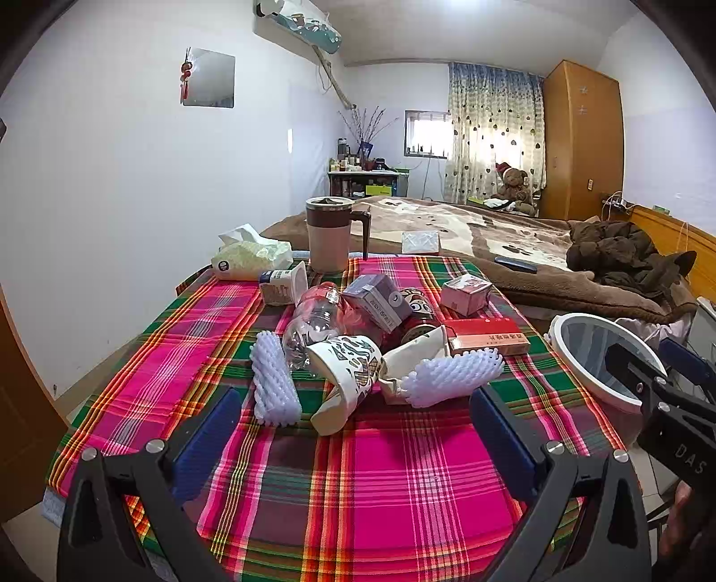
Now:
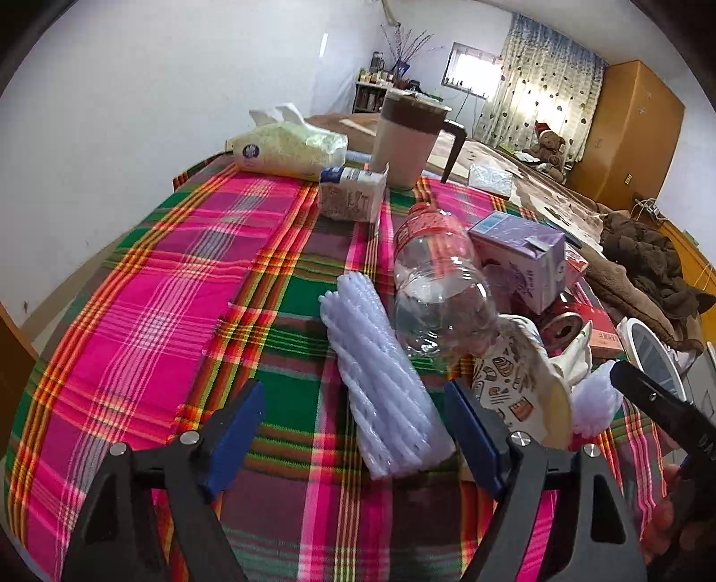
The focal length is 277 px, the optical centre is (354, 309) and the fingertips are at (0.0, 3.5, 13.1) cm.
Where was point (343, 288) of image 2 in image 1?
[258, 340]
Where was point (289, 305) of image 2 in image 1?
[238, 355]
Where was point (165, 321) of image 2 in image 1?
[173, 368]
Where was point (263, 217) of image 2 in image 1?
[230, 310]
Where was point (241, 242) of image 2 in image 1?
[217, 326]
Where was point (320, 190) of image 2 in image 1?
[262, 288]
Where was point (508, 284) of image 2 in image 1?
[363, 318]
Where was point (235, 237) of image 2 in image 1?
[213, 323]
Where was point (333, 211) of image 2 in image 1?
[272, 301]
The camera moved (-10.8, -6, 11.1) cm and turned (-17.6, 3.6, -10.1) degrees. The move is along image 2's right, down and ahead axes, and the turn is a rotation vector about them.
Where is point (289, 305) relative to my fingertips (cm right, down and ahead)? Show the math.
Same point in image 1: (238, 355)
Lens distortion: too large to triangulate
Estimated depth ≈ 17.3 cm
Right of the camera = (x - centre x) · depth / focal length = (289 - 354) · 17.3 / 277 = -4.1 cm
Down from the camera = (y - centre y) · depth / focal length = (305 - 309) · 17.3 / 277 = -0.2 cm
From the fingertips = (right, down, depth) - fingertips = (-4.1, -0.2, 17.3) - (0.0, 3.5, 13.1) = (-4.1, -3.7, 4.2) cm
Between the fingers? no
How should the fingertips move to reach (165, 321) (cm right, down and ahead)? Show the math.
Same point in image 1: (173, 368)
Lens distortion: too large to triangulate
Estimated depth ≈ 14.4 cm
Right of the camera ≈ -11.9 cm
Down from the camera ≈ 0.7 cm
From the fingertips = (right, down, depth) - fingertips = (-11.9, 0.7, 14.4) - (0.0, 3.5, 13.1) = (-11.9, -2.8, 1.3) cm
Between the fingers? no
